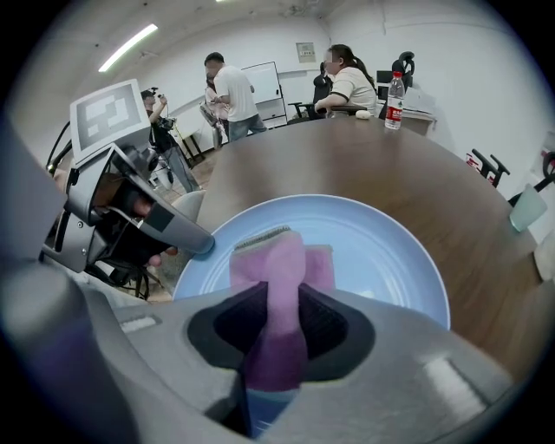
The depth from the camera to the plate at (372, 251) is 4.6 inches.
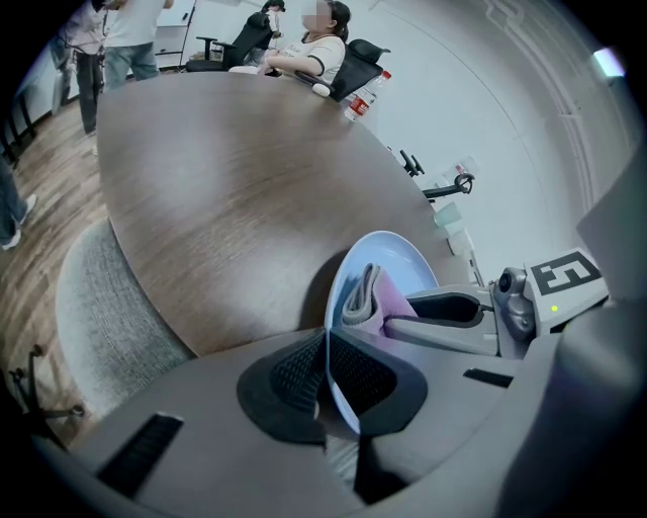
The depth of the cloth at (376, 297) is 5.4 inches.
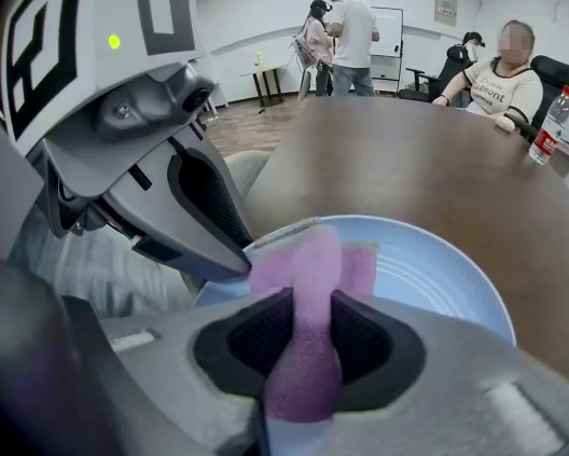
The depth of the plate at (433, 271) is 3.8 inches.
